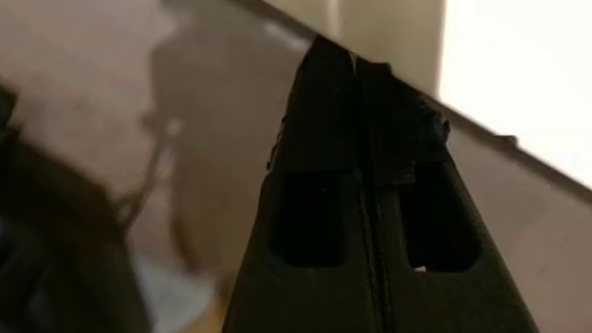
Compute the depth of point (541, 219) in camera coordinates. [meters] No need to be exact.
0.56
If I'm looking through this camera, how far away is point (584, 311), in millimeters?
583
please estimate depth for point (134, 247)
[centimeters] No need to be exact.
55
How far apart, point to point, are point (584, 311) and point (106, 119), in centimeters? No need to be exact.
43
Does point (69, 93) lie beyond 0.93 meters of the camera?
No
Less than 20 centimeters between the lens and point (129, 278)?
No
